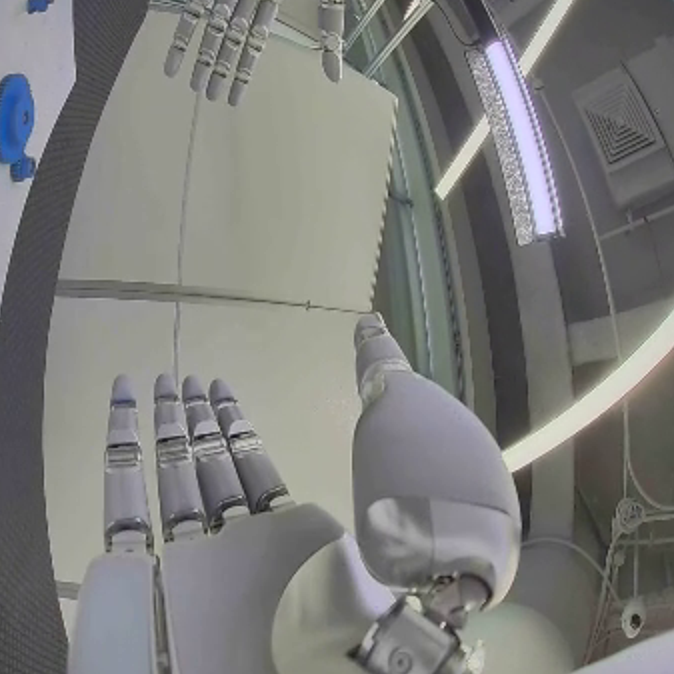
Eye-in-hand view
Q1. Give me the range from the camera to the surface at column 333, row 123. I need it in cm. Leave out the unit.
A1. 109.4

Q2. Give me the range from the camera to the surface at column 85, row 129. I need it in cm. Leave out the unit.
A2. 24.8

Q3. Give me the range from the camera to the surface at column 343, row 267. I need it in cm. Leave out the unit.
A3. 135.3

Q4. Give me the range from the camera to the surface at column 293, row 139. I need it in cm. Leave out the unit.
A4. 103.0

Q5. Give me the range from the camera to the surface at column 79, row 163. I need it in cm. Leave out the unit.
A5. 25.6

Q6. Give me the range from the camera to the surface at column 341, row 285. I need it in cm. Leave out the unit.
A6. 138.0

